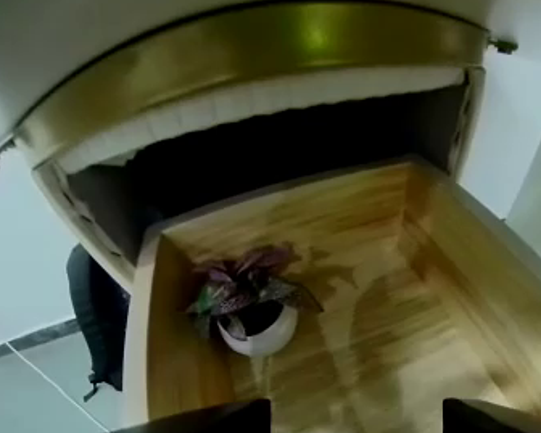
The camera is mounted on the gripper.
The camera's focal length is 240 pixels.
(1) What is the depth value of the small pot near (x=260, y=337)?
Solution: 155mm
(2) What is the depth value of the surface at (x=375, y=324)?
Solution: 173mm
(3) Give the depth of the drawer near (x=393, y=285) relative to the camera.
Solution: 196mm
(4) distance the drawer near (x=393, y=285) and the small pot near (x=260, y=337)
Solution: 130mm
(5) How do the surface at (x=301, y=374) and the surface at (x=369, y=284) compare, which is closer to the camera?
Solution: the surface at (x=301, y=374)
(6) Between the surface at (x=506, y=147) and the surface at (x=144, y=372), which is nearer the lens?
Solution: the surface at (x=144, y=372)
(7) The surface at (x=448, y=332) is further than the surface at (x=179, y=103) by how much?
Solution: 49mm
